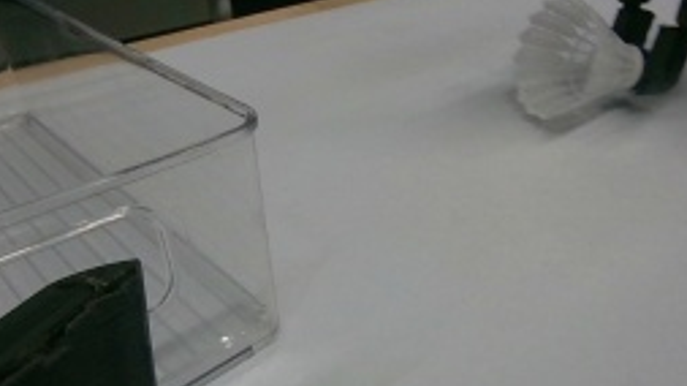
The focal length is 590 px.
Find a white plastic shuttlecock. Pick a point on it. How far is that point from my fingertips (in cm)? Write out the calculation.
Where the fingertips would meet: pixel (436, 303), depth ≈ 11.4 cm
White plastic shuttlecock: pixel (579, 66), depth ≈ 32.9 cm
Forward = object depth - fingertip depth = 32.9 - 11.4 = 21.5 cm
Right of the fingertips ≈ 9.9 cm
Down from the fingertips ≈ -11.8 cm
Total distance = √(forward² + right² + down²) = √(21.5² + 9.9² + (-11.8)²) = 26.4 cm
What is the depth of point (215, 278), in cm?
16.8
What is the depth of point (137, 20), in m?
1.813
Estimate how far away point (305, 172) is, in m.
0.295
